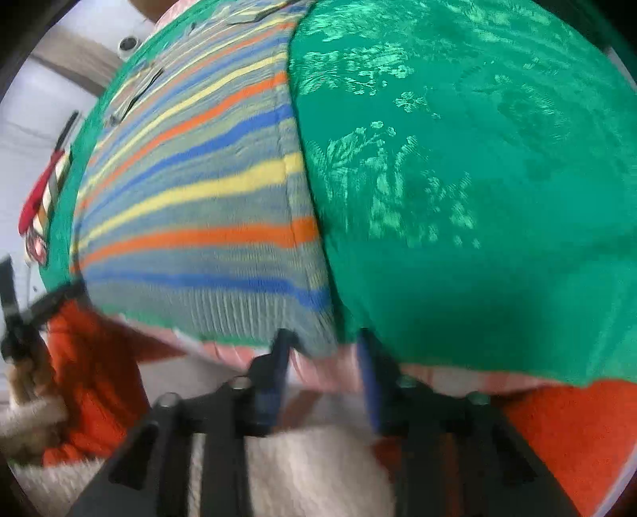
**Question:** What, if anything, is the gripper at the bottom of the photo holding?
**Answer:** Its two black jaws are apart, and nothing is visibly held between them.

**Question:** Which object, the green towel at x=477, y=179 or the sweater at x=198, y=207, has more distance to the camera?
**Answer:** sweater

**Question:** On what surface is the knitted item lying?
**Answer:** A shiny green fabric

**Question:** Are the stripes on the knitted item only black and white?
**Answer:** No, they include orange, yellow and blue.

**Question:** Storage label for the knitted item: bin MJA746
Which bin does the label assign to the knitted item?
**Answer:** Bin MJA746

